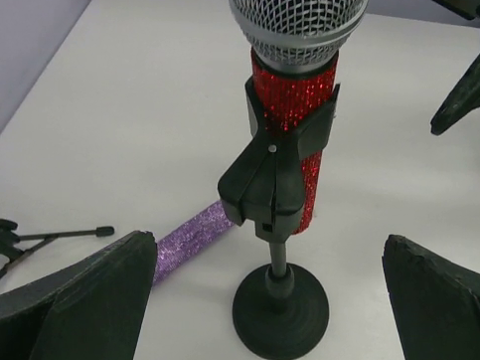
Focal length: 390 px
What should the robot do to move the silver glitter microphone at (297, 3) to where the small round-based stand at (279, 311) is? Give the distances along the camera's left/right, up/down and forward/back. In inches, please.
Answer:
left 0.2 in / down 7.7 in / forward 12.0 in
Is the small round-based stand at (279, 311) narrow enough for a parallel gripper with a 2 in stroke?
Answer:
no
